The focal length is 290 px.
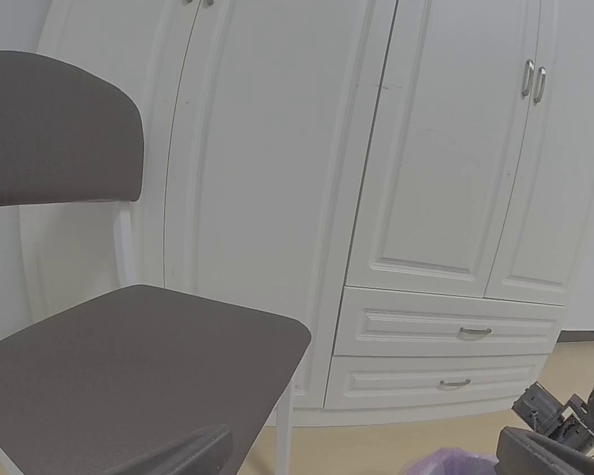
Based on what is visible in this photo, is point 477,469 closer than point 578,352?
Yes

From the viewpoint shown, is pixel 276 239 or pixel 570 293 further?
pixel 570 293

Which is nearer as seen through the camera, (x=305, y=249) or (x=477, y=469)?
(x=477, y=469)

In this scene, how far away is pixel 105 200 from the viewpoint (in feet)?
1.610

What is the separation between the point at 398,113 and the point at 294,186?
27.2cm

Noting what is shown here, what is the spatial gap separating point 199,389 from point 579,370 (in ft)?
6.118

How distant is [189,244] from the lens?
24.61 inches

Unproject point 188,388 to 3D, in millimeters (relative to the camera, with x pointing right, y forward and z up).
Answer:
(-117, 275, -148)

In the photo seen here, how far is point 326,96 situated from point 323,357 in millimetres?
591

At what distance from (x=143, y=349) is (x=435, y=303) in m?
0.636

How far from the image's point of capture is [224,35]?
1.811ft

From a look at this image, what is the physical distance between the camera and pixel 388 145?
0.604 m

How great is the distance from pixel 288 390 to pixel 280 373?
15.3 cm

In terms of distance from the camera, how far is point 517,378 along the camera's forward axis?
74.2 cm

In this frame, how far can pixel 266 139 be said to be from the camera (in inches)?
23.40

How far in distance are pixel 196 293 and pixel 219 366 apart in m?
0.350

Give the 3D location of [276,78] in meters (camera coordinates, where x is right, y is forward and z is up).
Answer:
(-0.050, 0.572, 0.319)

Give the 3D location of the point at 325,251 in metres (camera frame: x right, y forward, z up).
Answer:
(0.061, 0.640, -0.030)

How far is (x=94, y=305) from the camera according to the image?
0.434m

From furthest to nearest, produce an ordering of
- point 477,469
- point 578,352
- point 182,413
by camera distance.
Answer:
point 578,352
point 477,469
point 182,413

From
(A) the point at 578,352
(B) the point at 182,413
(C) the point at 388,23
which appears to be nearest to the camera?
(B) the point at 182,413

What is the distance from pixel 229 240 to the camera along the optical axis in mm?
628

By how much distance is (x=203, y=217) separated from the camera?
0.617 metres
